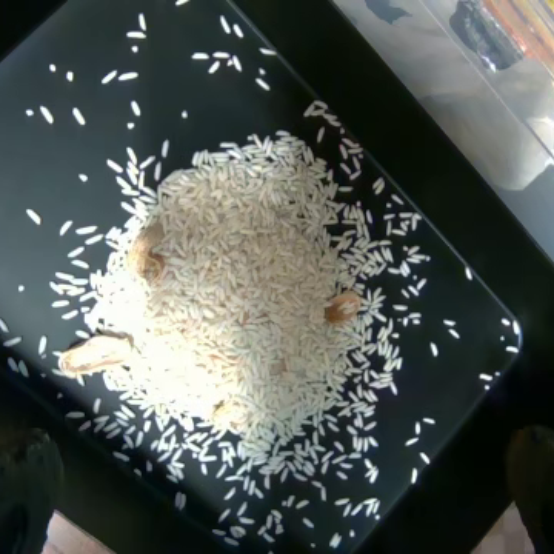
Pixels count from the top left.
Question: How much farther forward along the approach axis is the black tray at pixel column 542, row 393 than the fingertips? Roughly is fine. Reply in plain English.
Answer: The axial distance from the jaws to the black tray at pixel column 542, row 393 is 4 inches.

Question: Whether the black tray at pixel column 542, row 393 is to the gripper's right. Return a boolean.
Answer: True

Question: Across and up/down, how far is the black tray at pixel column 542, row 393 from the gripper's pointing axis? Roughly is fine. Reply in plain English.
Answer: The sideways and vertical offset from the gripper's axis to the black tray at pixel column 542, row 393 is 5 inches to the right and 3 inches down.

